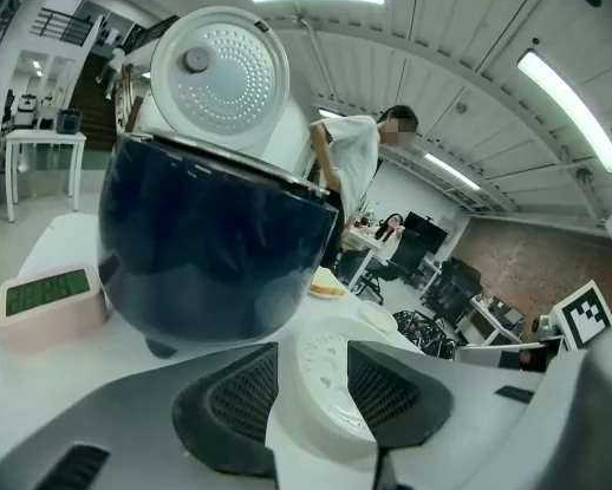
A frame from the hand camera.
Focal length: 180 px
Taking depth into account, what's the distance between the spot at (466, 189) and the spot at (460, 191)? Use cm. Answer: 25
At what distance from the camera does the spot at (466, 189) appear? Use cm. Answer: 328
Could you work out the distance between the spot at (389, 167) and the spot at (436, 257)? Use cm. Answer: 284
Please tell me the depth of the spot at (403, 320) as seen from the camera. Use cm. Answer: 141
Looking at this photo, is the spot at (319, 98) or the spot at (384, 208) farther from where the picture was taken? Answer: spot at (384, 208)
